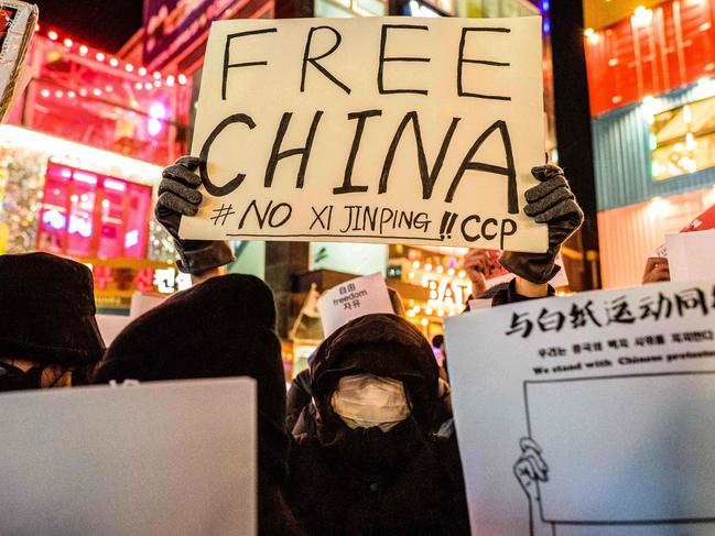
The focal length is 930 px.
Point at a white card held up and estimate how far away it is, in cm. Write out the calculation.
Position in the image: (371, 132)
Endpoints: (196, 135), (540, 129)
Apparent size = √((540 − 196)² + (135 − 129)²) = 344 px
Actual size ≈ 46.1 cm
Depth = focal length × actual size ÷ apparent size = 930 × 46.1 ÷ 344 = 124.6 cm
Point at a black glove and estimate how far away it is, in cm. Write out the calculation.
Position in the image: (551, 214)
Endpoints: (531, 281), (561, 168)
Apparent size = √((561 − 531)² + (281 − 168)²) = 117 px
Actual size ≈ 14.7 cm
Depth = focal length × actual size ÷ apparent size = 930 × 14.7 ÷ 117 = 116.8 cm
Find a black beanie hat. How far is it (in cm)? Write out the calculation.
Position in the image: (212, 351)
Endpoints: (148, 312), (284, 395)
Apparent size = √((284 − 148)² + (395 − 312)²) = 159 px
Actual size ≈ 18.8 cm
Depth = focal length × actual size ÷ apparent size = 930 × 18.8 ÷ 159 = 110.0 cm
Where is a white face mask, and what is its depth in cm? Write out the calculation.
Position in the image: (370, 402)
Endpoints: (333, 396), (409, 407)
Apparent size = √((409 − 333)² + (407 − 396)²) = 77 px
Actual size ≈ 11.2 cm
Depth = focal length × actual size ÷ apparent size = 930 × 11.2 ÷ 77 = 135.3 cm
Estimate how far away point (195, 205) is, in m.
1.215
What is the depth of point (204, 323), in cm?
109.2
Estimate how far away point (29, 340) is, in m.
1.189
